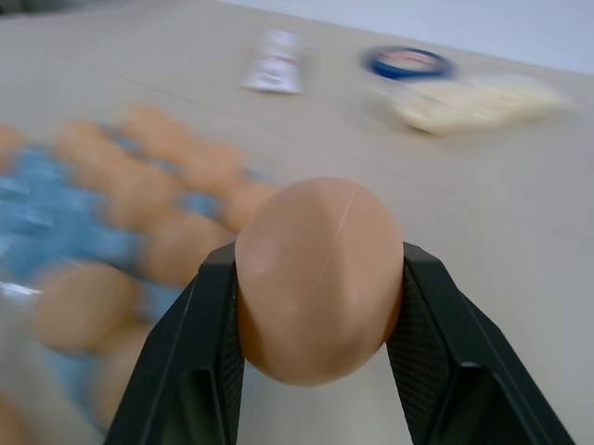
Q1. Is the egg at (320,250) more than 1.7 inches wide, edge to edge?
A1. No.

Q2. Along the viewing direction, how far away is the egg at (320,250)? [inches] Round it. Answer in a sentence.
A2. The distance between the lens and the egg at (320,250) is 3 inches.

